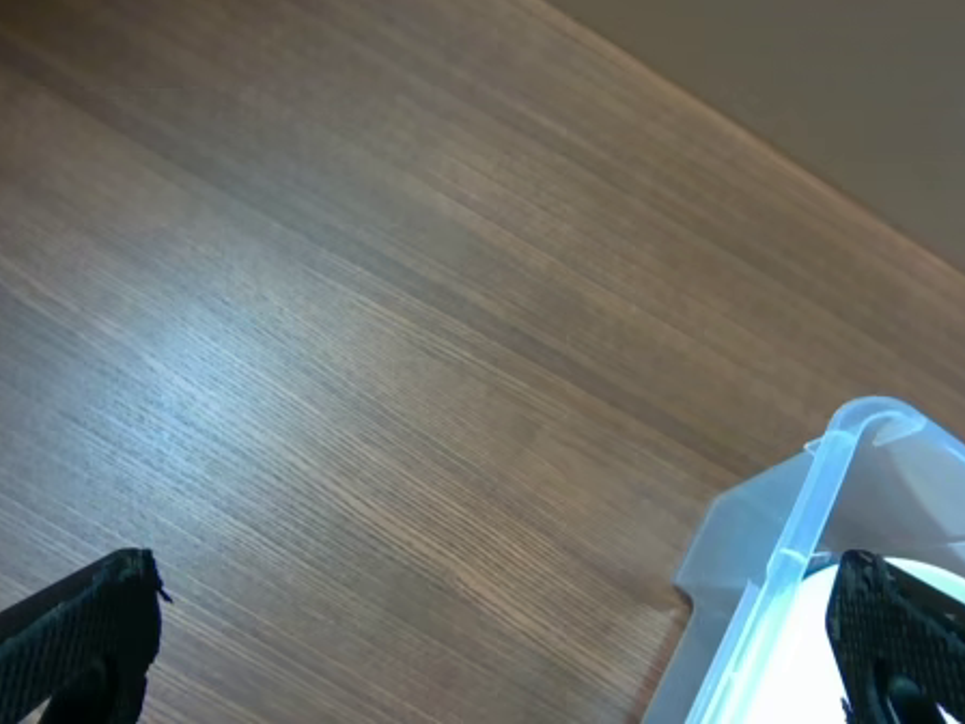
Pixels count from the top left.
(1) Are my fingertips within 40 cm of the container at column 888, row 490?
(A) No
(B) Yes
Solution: B
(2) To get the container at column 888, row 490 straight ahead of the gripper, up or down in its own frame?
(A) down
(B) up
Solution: A
